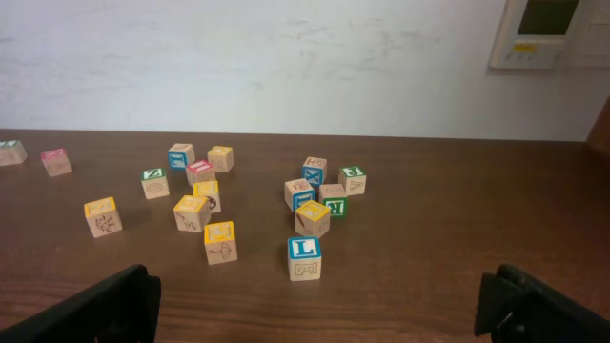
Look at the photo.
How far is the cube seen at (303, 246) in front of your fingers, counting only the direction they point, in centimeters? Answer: 17.8 cm
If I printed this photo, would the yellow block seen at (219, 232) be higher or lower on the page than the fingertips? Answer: higher
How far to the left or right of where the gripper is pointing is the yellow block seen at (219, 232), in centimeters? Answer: left by 8.8 cm
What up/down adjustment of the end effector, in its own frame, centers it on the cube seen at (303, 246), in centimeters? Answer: down by 12.6 cm
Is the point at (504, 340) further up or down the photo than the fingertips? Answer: down
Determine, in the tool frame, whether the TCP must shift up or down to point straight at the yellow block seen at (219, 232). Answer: down
